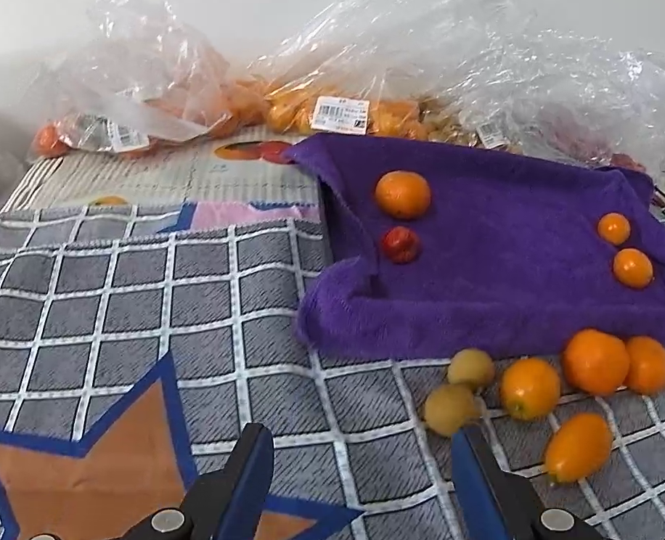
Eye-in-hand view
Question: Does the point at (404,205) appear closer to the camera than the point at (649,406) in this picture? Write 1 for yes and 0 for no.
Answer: 0

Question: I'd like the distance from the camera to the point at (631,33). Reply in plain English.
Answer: Around 47.0 centimeters.

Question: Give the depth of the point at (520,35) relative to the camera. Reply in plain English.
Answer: 40.3 centimeters.

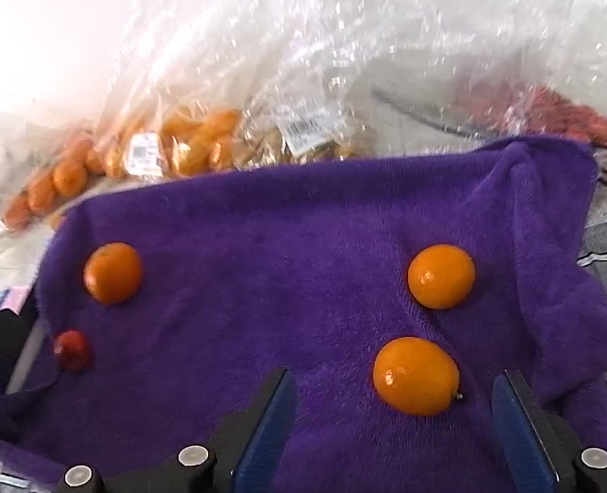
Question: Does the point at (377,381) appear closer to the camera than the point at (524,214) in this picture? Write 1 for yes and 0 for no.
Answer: 1

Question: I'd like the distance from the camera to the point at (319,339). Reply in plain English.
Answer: Around 20.2 centimeters.

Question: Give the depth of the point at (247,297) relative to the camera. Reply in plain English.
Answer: 23.4 centimeters.

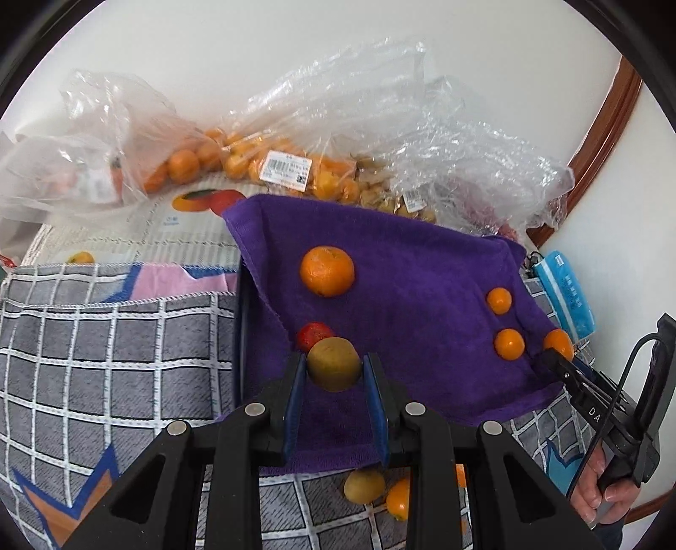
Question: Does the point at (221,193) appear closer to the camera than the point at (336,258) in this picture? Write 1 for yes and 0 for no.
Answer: 0

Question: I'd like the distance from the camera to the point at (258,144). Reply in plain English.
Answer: Around 25.3 centimeters.

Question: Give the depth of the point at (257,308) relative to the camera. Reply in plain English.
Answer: 17.0 centimeters.

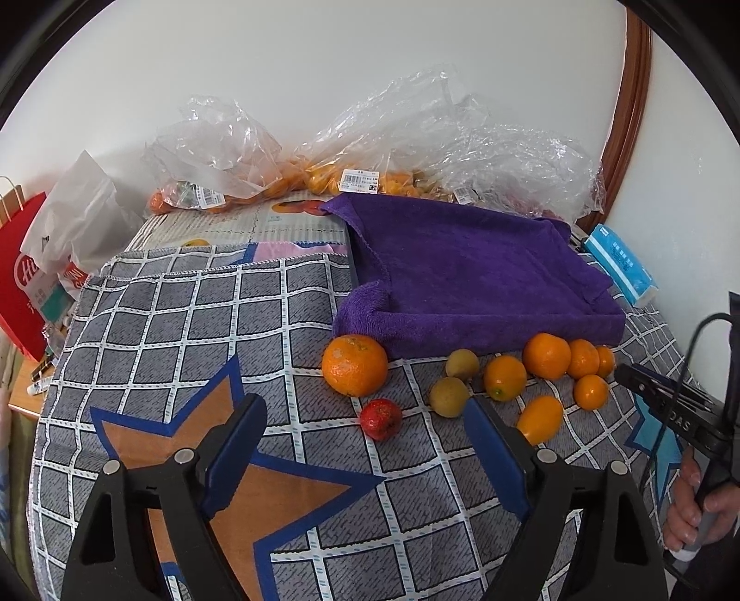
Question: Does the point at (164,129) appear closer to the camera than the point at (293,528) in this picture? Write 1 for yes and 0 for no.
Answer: 0

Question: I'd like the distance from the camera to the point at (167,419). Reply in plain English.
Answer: Around 14.2 centimeters.

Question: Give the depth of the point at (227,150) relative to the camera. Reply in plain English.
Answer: 22.5 centimeters.

